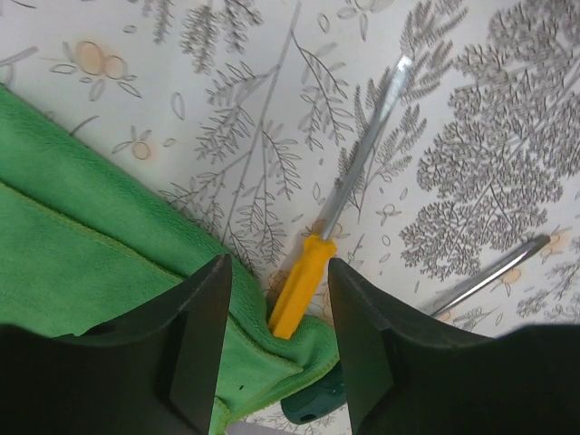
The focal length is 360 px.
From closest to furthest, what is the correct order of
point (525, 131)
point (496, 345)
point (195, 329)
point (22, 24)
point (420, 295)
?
point (496, 345) < point (195, 329) < point (22, 24) < point (525, 131) < point (420, 295)

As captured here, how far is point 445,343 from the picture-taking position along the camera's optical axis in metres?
0.06

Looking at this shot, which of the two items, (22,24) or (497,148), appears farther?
(497,148)

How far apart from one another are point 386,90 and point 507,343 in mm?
136

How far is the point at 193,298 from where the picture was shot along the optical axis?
9.6 cm

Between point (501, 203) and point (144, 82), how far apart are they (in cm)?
18.2

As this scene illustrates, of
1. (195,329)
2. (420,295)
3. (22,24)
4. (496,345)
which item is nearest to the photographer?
(496,345)

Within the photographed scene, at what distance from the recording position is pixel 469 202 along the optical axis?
0.597 ft

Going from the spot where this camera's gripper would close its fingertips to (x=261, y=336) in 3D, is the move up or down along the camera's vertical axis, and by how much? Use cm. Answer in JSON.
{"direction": "down", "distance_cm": 4.8}

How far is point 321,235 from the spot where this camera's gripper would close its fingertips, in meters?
0.05

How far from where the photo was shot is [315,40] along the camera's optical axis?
5.59 inches

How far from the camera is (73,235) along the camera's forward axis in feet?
0.59

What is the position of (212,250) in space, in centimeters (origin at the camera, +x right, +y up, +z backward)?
(-3.7, -1.6, -18.6)

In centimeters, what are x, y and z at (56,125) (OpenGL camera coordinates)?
(-10.1, 4.3, -15.7)

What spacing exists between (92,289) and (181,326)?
145mm

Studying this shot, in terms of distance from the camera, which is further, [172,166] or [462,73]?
[172,166]

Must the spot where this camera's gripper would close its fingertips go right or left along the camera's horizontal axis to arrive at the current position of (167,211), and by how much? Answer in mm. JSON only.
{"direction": "left", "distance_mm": 56}

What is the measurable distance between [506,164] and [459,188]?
0.02 metres

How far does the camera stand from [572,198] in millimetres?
181

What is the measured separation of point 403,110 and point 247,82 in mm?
69

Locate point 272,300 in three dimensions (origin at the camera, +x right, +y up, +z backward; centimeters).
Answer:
(-0.6, -4.8, -21.7)

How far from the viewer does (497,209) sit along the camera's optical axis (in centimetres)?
18.4

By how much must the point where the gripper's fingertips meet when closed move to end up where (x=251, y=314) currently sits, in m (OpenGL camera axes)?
(-0.016, -0.034, -0.050)

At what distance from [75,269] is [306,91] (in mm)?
151

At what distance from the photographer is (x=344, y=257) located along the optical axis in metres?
0.20

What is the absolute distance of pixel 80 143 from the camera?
16.1cm

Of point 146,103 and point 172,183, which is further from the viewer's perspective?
point 172,183
